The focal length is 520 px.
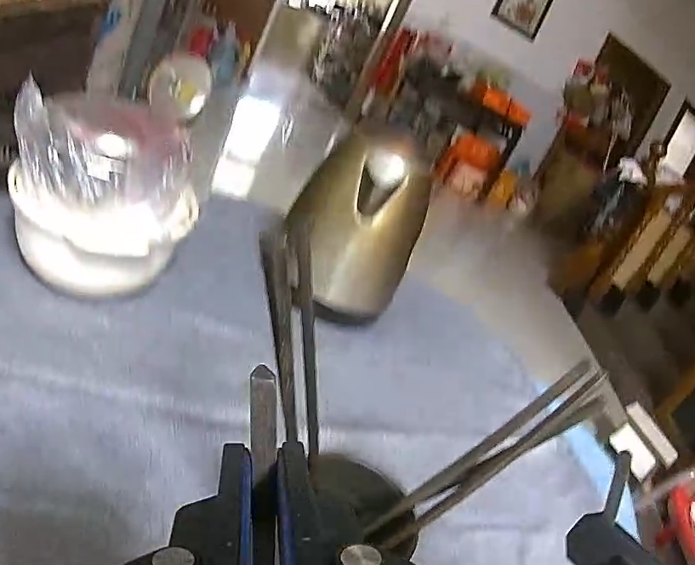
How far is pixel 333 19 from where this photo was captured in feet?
14.665

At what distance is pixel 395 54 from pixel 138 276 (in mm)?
4283

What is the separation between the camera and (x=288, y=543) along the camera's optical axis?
0.083 metres

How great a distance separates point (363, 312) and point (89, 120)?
34.8 cm

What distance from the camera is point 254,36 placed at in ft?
13.797

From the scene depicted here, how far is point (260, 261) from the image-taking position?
24.45 inches

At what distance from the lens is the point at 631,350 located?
2.644 m

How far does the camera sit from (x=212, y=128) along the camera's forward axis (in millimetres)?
2856

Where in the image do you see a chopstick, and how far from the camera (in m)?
(262, 413), 0.122 m

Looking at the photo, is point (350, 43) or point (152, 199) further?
point (350, 43)

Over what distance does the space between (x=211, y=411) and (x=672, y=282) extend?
356.7 cm

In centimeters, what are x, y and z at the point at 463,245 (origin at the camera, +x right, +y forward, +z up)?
(70.4, 311.4, 22.7)

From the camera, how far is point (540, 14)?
413.8 cm

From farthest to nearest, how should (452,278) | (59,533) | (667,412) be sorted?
(452,278) > (667,412) > (59,533)

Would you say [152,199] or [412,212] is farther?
[412,212]

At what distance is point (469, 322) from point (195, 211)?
44.7 centimetres

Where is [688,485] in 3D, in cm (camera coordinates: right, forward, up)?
(118.8, 139.2, -63.1)

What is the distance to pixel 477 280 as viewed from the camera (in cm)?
273.5
